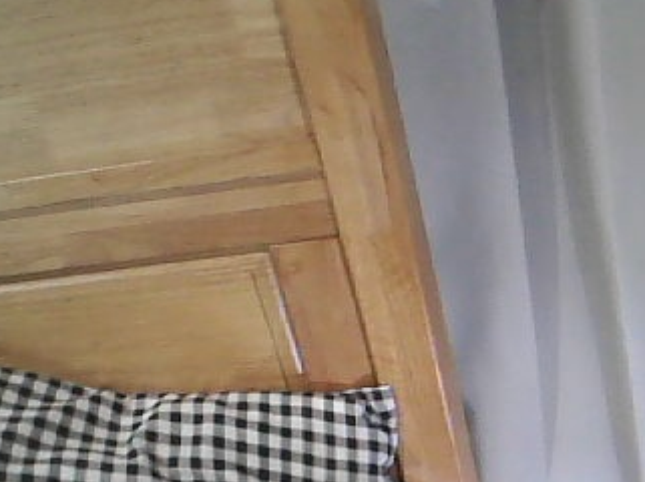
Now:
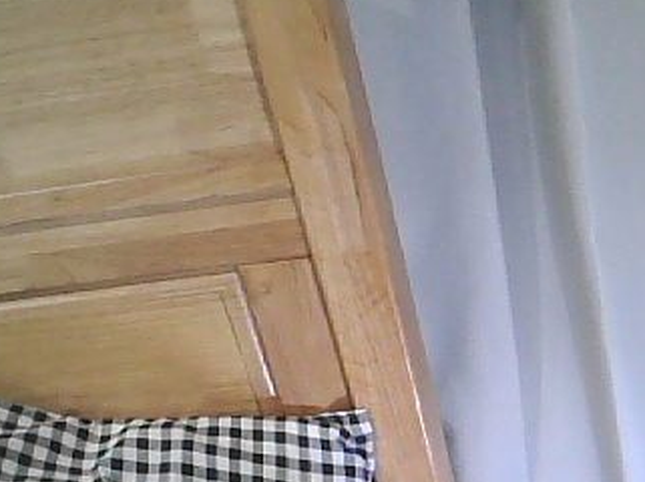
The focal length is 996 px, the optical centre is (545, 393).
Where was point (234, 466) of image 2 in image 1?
[263, 440]
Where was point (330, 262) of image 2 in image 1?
[357, 242]
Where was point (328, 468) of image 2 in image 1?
[353, 443]
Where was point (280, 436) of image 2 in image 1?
[306, 411]
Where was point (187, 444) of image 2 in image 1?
[218, 418]
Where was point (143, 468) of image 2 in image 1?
[176, 441]
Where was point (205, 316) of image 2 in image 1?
[237, 294]
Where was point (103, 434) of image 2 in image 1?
[137, 408]
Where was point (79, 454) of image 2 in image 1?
[114, 427]
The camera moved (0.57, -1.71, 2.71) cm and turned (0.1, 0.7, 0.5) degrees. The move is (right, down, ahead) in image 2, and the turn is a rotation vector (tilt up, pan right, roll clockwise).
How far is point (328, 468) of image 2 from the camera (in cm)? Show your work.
Same point in image 1: (353, 443)
Lens distortion: small
Corrected for the turn = (353, 443) rotated by (-0.1, -0.7, -0.5) degrees = (341, 447)
Disparity in y = 447 − 468 = -21 px
Pixels from centre = 447 − 393 = 54 px
Depth = (focal length × move down − pixels from centre × move ahead) / disparity = (996 × (-1.71) − 54 × 2.71) / (-21) = (-1703.16 − 146.34) / (-21) = -1849.5 / (-21) = 88.1 cm
